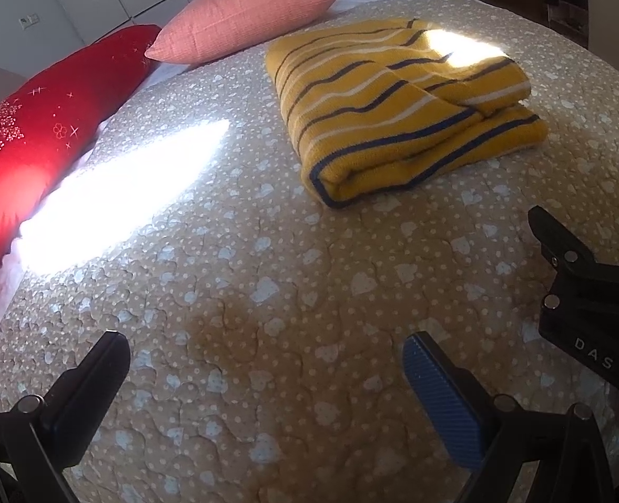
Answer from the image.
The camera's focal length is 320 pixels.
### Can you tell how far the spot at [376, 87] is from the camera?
0.211 metres or so.

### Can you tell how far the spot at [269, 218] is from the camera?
0.236 metres or so.

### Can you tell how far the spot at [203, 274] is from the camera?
0.219 metres or so.

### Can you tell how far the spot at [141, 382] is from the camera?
0.173 metres or so.

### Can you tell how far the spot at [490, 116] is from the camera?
0.198 metres or so.

